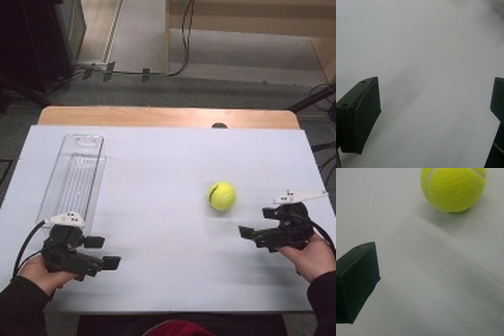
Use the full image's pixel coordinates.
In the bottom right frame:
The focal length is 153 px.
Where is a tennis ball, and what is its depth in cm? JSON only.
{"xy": [453, 186], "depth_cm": 13.2}
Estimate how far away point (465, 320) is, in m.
0.129
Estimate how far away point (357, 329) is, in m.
0.147
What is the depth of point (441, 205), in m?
0.150
